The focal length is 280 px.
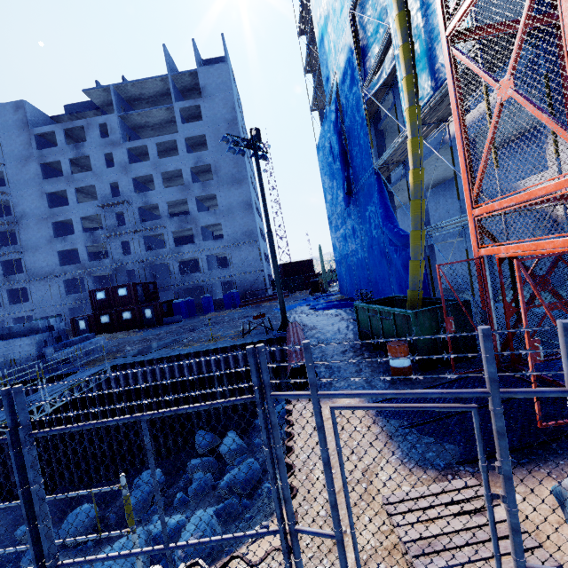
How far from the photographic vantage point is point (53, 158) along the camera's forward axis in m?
38.6

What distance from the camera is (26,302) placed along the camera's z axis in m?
42.3

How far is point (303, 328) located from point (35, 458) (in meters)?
14.3

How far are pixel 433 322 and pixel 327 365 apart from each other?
139 inches

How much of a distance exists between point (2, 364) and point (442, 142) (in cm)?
2539

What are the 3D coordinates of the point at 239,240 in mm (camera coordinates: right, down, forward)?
(-6120, -5999, 38781)

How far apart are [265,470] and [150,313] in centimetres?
2569

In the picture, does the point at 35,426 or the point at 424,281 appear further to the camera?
the point at 35,426

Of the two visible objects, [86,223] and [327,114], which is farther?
[86,223]

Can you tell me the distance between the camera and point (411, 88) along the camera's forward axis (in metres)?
9.17

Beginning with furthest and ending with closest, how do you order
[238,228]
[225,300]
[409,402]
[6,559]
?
[238,228], [225,300], [6,559], [409,402]

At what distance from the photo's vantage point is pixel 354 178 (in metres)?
18.7

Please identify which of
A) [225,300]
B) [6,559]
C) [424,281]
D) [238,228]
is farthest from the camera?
[238,228]

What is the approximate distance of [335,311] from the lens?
2069cm

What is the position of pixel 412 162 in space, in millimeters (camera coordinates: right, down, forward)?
(4223, -3989, 9352)

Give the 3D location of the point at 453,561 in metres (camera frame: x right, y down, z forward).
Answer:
(1.57, 2.57, 2.64)

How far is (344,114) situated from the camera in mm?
18375

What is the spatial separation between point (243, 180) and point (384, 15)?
28.3 meters

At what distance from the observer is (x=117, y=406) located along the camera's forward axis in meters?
2.30

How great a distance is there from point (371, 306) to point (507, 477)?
27.0ft

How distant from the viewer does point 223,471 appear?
12578 millimetres

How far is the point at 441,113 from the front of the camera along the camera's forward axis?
33.6ft

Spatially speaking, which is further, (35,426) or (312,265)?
(312,265)
